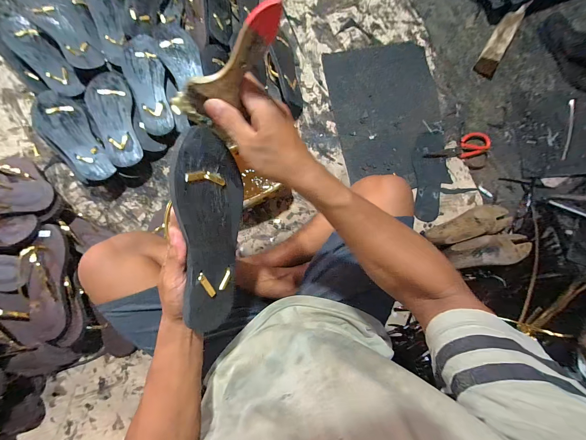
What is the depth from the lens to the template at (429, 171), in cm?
69.3
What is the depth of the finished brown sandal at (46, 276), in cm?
50.1
